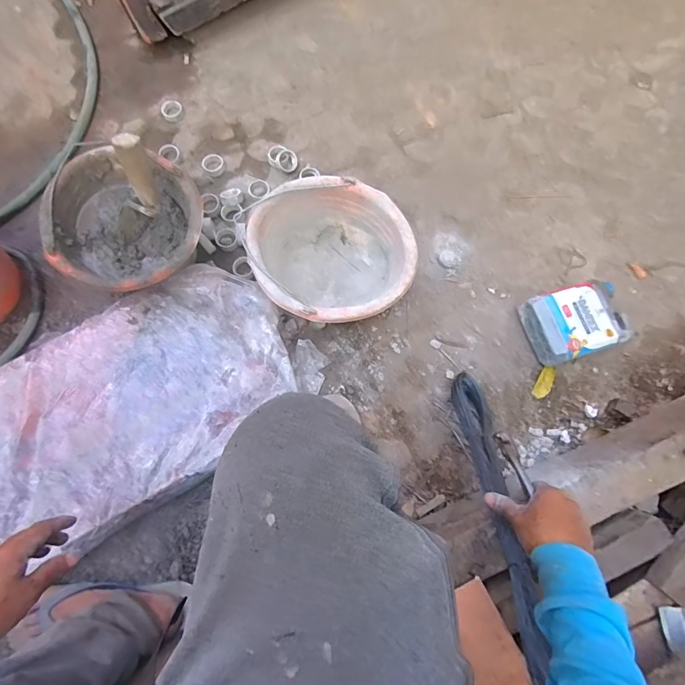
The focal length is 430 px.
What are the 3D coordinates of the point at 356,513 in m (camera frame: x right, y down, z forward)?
(0.009, 0.114, 0.287)

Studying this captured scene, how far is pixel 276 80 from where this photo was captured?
92.6 centimetres

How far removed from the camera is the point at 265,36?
3.087ft

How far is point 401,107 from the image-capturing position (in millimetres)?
916

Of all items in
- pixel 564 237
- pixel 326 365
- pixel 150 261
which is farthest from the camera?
pixel 564 237

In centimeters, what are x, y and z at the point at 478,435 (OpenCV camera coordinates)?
(21.2, 14.5, 66.6)

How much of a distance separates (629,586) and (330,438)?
25.10 inches

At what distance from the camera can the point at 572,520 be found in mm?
487

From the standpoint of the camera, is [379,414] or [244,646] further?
[379,414]

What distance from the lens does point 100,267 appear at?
27.55 inches

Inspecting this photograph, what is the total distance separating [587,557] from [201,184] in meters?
0.857

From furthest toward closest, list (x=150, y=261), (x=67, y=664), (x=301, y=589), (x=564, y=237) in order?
(x=564, y=237) → (x=150, y=261) → (x=67, y=664) → (x=301, y=589)

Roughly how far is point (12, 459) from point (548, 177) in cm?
110.3

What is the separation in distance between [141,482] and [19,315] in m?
0.416

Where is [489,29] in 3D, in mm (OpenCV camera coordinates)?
(342, -731, 998)

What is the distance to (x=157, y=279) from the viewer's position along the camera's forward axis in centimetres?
65.1

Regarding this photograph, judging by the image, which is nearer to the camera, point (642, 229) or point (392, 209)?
point (392, 209)

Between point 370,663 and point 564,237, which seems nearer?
point 370,663

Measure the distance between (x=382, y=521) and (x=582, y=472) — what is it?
47.0cm

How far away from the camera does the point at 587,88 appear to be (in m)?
0.963

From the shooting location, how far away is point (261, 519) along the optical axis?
0.894 ft

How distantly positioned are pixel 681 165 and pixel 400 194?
63.3cm

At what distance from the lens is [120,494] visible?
65.0cm
